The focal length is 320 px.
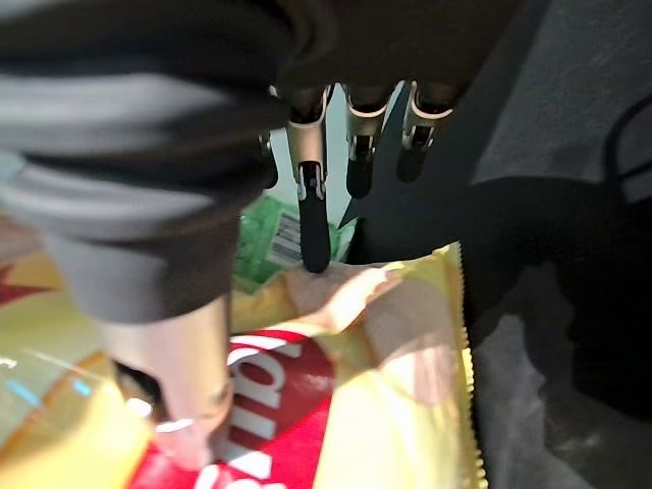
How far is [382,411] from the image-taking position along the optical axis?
11.7 cm

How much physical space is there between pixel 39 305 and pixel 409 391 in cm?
15.8

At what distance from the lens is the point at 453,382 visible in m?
0.128

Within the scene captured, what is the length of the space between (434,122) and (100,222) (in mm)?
118

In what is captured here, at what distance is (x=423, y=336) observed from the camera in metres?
0.135

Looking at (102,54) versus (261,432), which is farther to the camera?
(261,432)

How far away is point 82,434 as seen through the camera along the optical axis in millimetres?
111

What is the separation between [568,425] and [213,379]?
110 mm

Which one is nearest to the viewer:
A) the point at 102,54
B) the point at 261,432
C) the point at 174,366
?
the point at 102,54

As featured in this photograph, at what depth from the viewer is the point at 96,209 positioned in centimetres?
4.8

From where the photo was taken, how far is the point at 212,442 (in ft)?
0.315

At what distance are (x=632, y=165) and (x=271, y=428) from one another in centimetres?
15.4

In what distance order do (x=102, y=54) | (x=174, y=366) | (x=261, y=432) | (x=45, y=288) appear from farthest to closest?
(x=45, y=288) > (x=261, y=432) > (x=174, y=366) > (x=102, y=54)

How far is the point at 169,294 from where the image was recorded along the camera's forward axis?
6.1cm

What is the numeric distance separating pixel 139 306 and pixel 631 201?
0.150 metres

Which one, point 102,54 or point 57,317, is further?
point 57,317

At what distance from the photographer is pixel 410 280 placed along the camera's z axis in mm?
151

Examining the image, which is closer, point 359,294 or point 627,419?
point 627,419

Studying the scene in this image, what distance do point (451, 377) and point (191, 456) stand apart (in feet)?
0.322

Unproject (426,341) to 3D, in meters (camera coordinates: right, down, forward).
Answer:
(0.048, 0.034, 0.134)

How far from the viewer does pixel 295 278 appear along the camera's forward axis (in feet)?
0.507

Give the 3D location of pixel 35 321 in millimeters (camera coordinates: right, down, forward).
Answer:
(-115, 26, 134)

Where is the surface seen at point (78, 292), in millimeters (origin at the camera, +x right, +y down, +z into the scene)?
(-43, 6, 60)
